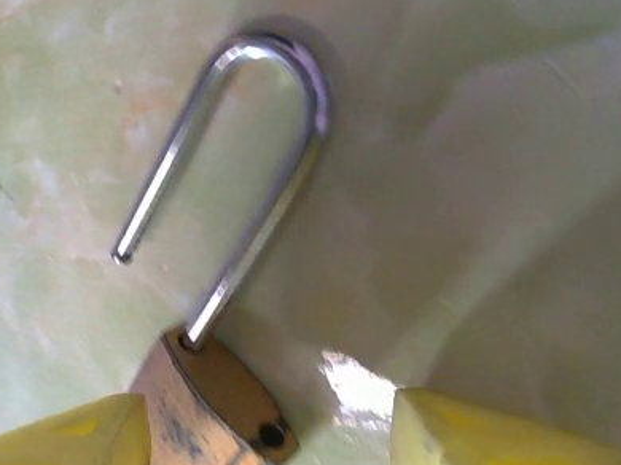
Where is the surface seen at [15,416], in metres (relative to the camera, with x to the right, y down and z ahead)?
(-0.078, 0.049, 0.162)

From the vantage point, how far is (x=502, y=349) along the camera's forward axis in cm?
8.7

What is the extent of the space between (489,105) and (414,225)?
0.019 metres

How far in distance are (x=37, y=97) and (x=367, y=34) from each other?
0.077 meters

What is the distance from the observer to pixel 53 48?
4.67 inches

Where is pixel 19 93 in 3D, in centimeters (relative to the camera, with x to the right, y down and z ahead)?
(-6.3, -3.0, 12.8)

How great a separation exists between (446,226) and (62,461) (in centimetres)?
5.6

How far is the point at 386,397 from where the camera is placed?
9.9cm

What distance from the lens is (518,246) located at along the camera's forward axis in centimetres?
8.2

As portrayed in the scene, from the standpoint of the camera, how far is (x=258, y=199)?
0.333 feet

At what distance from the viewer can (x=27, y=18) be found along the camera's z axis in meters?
0.120

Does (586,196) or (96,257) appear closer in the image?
(586,196)

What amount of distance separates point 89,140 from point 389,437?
0.077 meters

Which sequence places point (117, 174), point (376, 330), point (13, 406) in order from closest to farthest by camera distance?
point (376, 330) → point (117, 174) → point (13, 406)

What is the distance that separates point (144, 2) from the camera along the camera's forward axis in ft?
0.338

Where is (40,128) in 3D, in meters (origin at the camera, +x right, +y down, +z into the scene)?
(-0.058, -0.022, 0.127)

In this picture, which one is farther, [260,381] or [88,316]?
[88,316]

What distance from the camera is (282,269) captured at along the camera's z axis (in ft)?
0.336

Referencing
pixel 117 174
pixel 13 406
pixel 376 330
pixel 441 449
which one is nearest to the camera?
pixel 441 449

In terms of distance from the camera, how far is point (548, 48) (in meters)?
0.073

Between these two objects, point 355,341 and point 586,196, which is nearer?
point 586,196
